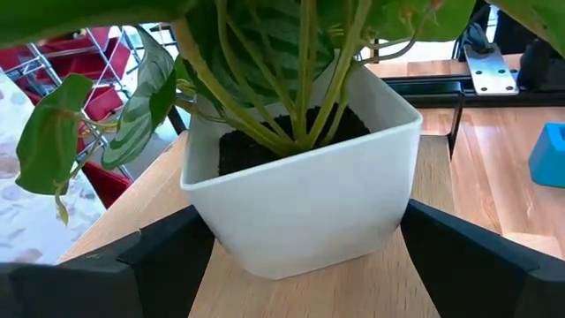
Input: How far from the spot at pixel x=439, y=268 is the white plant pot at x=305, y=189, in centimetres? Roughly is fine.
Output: About 5 cm.
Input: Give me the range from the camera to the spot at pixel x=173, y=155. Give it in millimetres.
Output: The depth is 231 mm.
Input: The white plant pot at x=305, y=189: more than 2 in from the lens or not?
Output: Yes
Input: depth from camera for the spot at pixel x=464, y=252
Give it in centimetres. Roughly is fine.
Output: About 7 cm.
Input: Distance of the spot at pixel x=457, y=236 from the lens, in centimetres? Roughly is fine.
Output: 8 cm from the camera.
